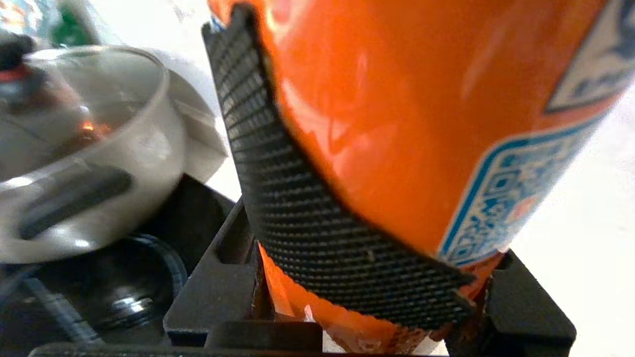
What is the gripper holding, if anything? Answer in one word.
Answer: Package
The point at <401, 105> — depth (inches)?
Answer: around 1.9 inches
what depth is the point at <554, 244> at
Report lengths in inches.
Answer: around 10.9 inches
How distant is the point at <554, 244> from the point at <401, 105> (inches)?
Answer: around 11.9 inches
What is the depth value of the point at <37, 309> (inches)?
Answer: around 11.7 inches
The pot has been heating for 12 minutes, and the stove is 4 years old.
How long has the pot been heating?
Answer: 12 minutes
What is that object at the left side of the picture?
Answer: It is a metal cooking pot with a glass lid and a dark handle.
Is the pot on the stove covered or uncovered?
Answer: Covered with a lid
